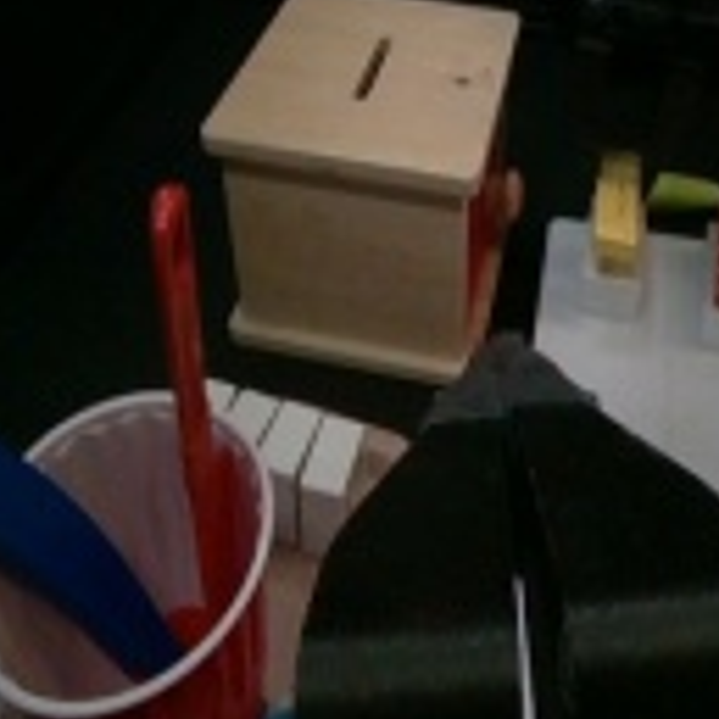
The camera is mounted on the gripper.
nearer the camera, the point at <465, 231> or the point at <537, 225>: The point at <465, 231>
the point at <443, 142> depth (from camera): 45 centimeters
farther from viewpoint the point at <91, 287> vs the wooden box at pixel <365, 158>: The point at <91, 287>
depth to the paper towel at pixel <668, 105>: Not visible
